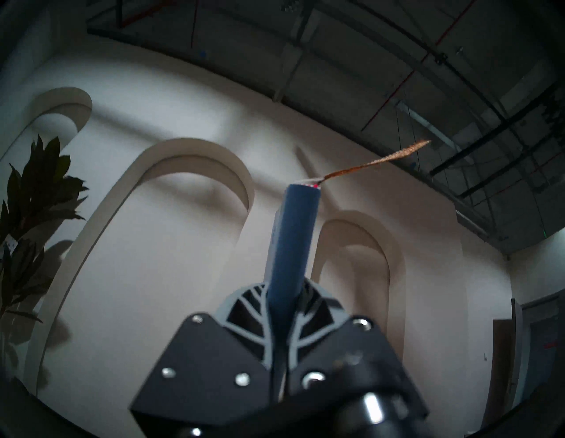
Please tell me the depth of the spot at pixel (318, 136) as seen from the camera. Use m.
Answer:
1.926 m
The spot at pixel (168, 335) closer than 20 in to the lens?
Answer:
no
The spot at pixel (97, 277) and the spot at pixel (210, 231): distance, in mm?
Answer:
707 mm
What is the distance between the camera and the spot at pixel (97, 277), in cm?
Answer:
106.7 cm
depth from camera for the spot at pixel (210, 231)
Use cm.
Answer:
140.7 cm
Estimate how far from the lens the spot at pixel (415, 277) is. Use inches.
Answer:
62.6 in
